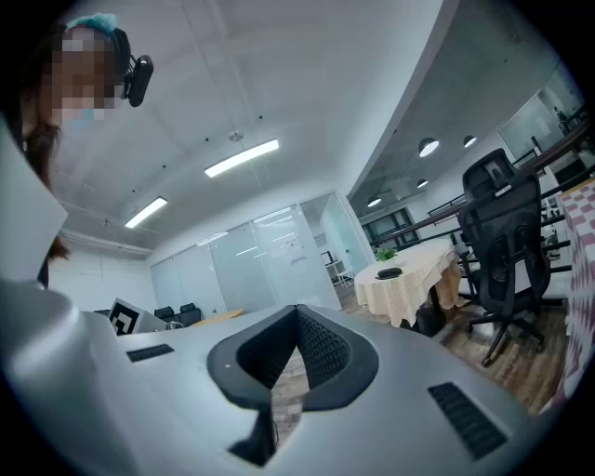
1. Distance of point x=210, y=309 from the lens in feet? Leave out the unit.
8.4
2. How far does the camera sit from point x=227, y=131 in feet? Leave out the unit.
6.7
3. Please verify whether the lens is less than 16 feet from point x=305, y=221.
yes
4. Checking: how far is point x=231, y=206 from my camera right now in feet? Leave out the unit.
10.0
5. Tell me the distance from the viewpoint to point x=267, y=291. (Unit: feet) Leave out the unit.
8.6
